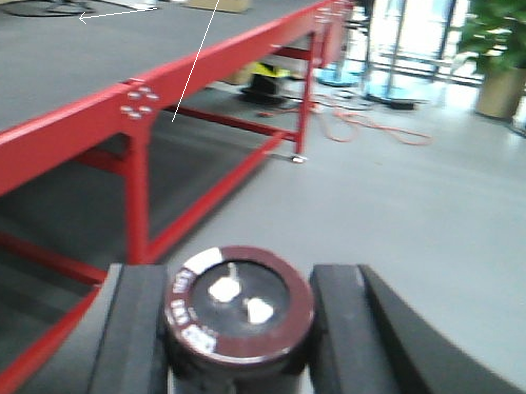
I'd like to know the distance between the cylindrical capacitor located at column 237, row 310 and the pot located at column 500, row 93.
3.24 m
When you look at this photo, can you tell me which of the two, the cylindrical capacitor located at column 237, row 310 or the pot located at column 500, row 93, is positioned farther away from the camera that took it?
The pot
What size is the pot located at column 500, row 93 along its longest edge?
0.29 m
